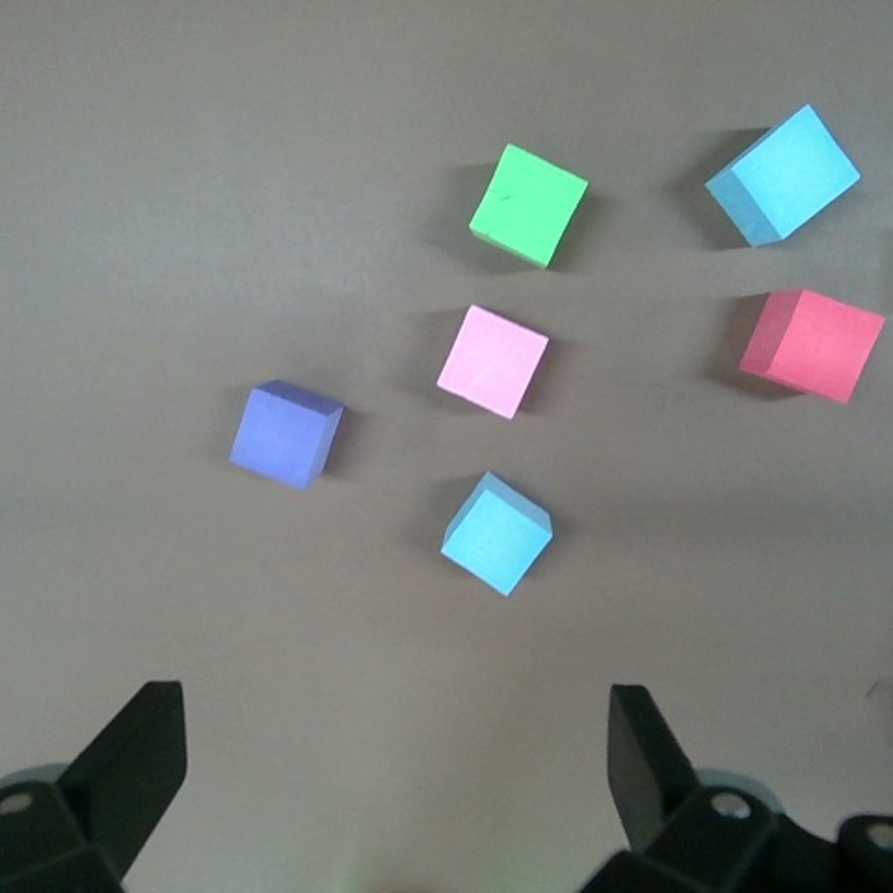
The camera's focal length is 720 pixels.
### After mirroring the image horizontally, which of the two has the smaller x coordinate, the pink cube at 813,339 or the green cube at 533,196?
a) the green cube
b) the pink cube
b

### Which direction, left or right, do you sweep the green cube at 533,196 to get it farther from the gripper, as the camera sees it?
a) right
b) left
a

